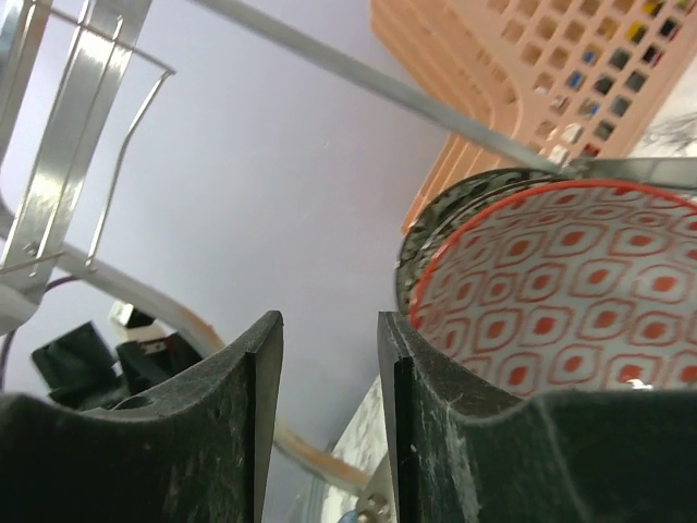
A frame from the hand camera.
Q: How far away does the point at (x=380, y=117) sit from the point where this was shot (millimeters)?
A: about 672 mm
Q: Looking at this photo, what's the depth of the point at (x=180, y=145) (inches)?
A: about 27.4 in
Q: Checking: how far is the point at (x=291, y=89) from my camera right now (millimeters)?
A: about 667 mm
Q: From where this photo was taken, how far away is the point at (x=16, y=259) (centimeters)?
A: about 26.6 cm
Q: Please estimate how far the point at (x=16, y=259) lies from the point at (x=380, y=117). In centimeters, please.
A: about 53.1 cm
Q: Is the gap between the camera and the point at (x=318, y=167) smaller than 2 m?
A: yes
